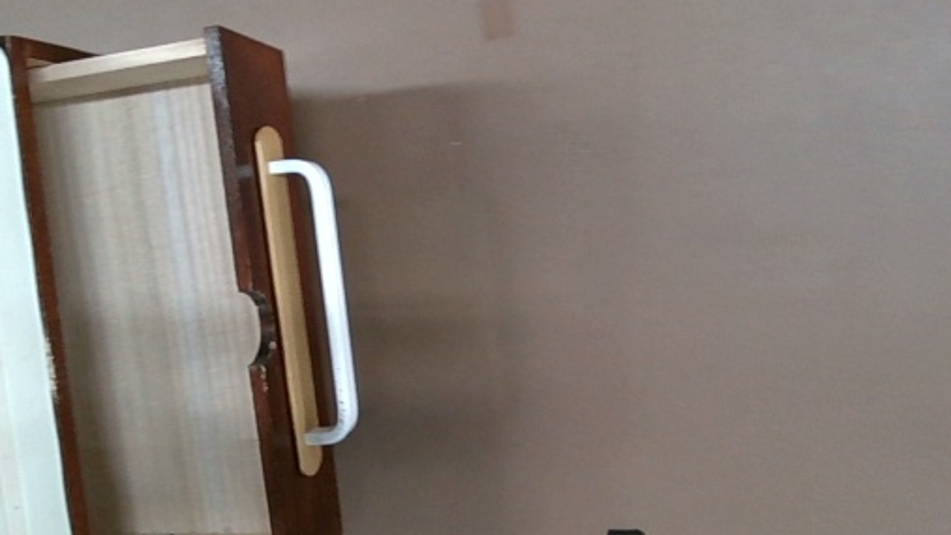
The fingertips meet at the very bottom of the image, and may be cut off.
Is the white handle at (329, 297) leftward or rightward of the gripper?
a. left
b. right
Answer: a
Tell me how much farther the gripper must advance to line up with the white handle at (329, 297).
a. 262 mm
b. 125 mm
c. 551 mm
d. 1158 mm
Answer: a
